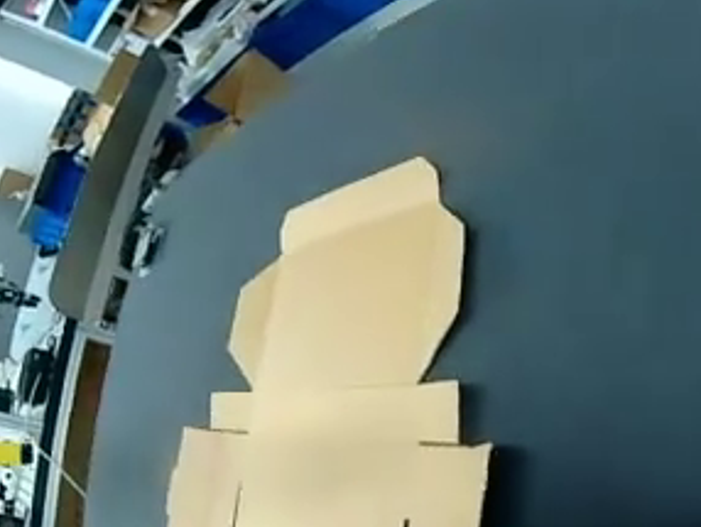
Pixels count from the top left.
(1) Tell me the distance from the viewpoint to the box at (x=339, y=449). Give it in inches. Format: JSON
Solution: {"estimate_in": 13.7}
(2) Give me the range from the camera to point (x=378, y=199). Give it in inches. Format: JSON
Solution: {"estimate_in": 16.7}
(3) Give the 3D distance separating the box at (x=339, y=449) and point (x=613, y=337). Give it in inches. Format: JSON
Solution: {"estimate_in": 8.1}
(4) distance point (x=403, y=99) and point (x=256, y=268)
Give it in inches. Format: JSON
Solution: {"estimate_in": 8.9}
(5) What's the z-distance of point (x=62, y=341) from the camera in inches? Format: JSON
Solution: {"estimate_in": 52.8}
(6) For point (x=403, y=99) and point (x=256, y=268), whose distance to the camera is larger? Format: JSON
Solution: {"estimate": "point (x=256, y=268)"}
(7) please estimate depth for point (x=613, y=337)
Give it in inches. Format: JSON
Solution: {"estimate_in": 9.5}
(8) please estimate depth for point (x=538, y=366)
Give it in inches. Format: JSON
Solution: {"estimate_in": 10.5}
